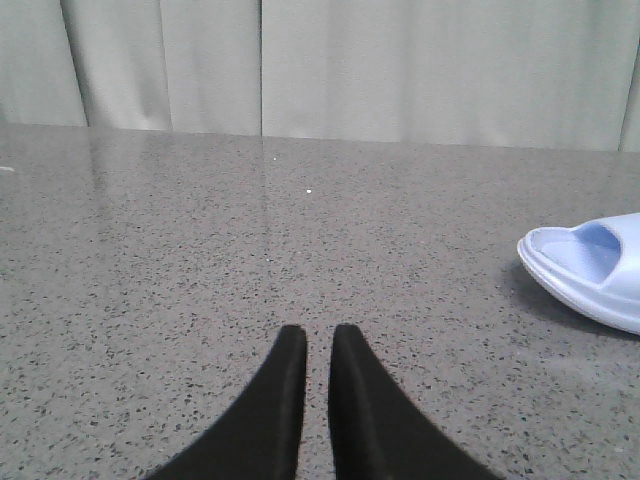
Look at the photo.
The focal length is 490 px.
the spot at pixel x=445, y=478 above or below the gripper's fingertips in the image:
Below.
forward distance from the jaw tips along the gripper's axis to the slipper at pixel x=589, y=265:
0.162 metres.
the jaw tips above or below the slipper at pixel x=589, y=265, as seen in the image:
Below.
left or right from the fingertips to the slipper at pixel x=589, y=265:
Right.
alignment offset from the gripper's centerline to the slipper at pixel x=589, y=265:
0.159 metres to the right, 0.054 metres down.
